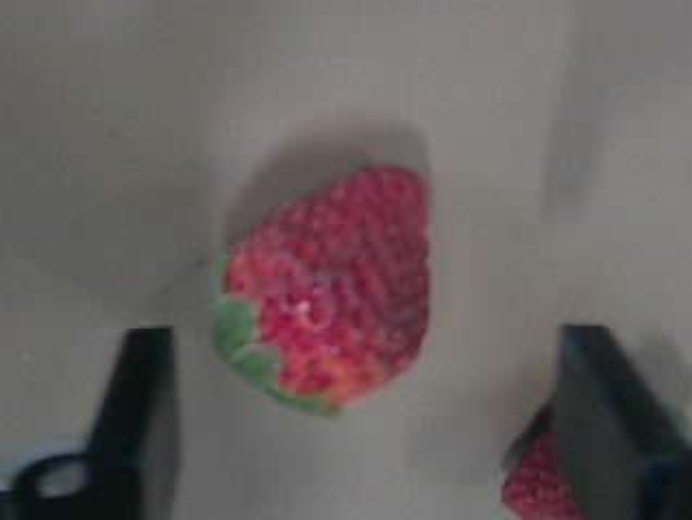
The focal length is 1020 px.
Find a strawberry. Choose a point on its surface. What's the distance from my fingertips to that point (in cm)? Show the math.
Where the fingertips would meet: pixel (368, 381), depth ≈ 15.9 cm
Strawberry: pixel (318, 316), depth ≈ 14.3 cm
Ahead = object depth − fingertip depth = 14.3 − 15.9 = -1.6 cm
Right of the fingertips ≈ -0.8 cm
Down from the fingertips ≈ -1.3 cm
Distance = √(ahead² + right² + down²) = √((-1.6)² + (-0.8)² + (-1.3)²) = 2.2 cm
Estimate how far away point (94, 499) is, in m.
0.105
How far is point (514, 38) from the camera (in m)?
0.155
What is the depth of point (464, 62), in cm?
15.5
